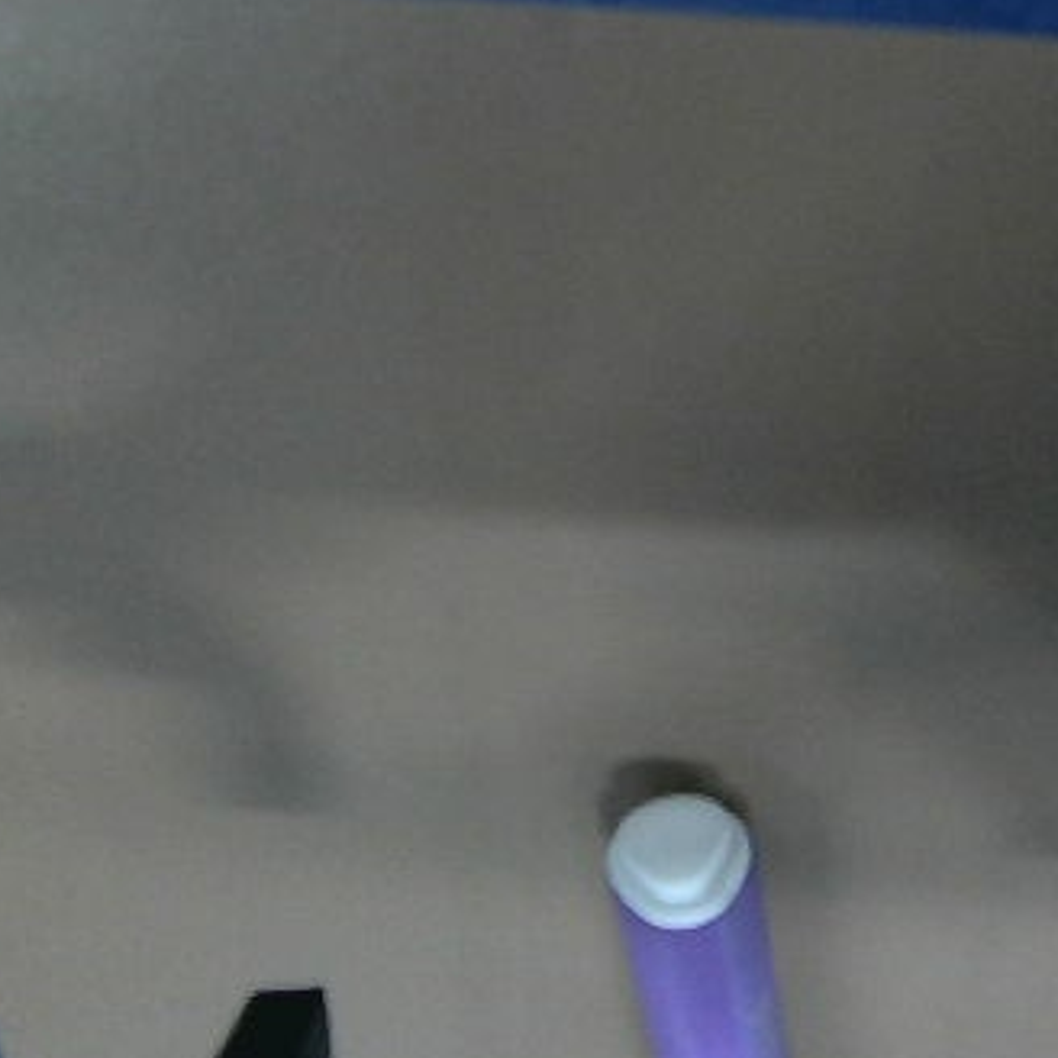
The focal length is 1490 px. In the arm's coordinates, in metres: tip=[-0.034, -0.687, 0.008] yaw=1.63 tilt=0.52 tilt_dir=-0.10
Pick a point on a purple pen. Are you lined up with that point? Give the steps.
Purple pen: pixel (708, 1030)
Going straight down, the gripper lands at: (797, 905)
Error right in the picture: about -0.010 m
Error up in the picture: about -0.010 m
Picture right, in the arm's axes = (cos(yaw), sin(yaw)) = (cos(1.63), sin(1.63)) = (-0.059, 0.998)
Picture up, in the arm's axes = (-sin(yaw), cos(yaw)) = (-0.998, -0.059)
Move = error right * picture right + error up * picture up = -0.010 * (-0.059, 0.998) + (-0.010) * (-0.998, -0.059) = (0.011, -0.009) m
Goal = tip + move = (-0.034, -0.687) + (0.011, -0.009) = (-0.023, -0.696) m
Length of the move = sqrt(0.011^2 + (-0.009)^2) = 0.014 m
Lined up (within 0.02 m)? 0.014 < 0.02, so yes
